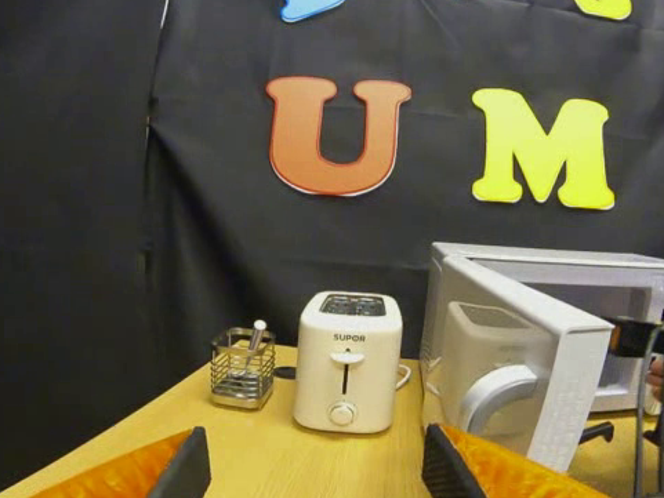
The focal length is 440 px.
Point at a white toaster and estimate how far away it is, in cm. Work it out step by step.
Pixel: (351, 323)
Edge pixels: (298, 358), (398, 366)
Apparent size = sqrt((398 - 298)^2 + (366 - 358)^2) = 100 px
Physical size ≈ 11.4 cm
Distance = focal length * physical size / apparent size = 440 * 11.4 / 100 = 50.2 cm
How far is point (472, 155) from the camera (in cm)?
89.7
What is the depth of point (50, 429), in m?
0.667
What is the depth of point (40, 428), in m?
0.649
